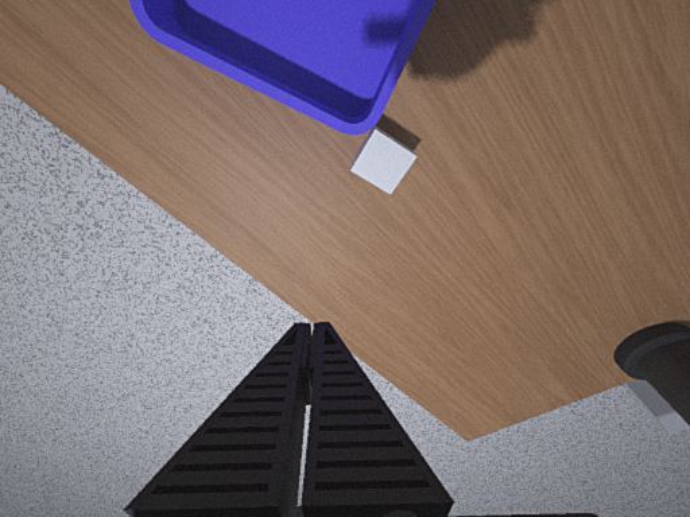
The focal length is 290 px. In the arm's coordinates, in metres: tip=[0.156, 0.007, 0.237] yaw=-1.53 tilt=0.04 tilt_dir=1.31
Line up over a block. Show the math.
Block: at (382, 160)
Going straight down, the gripper lands at: (339, 168)
Gap right in the image ≈ 0.037 m
Gap up in the image ≈ 0.011 m
Image right, in the arm's axes = (cos(yaw), sin(yaw)) = (cos(-1.53), sin(-1.53)) = (0.041, -0.999)
Image up, in the arm's axes = (-sin(yaw), cos(yaw)) = (0.999, 0.041)
Move = gap right × image right + gap up × image up = 0.037 × (0.041, -0.999) + 0.011 × (0.999, 0.041) = (0.013, -0.037) m
New position = tip + move = (0.156, 0.007) + (0.013, -0.037) = (0.169, -0.030) m
Distance to move = √(0.013² + (-0.037)²) = 0.039 m
Lined up before the move (within 0.02 m)? 0.039 ≥ 0.02, so no
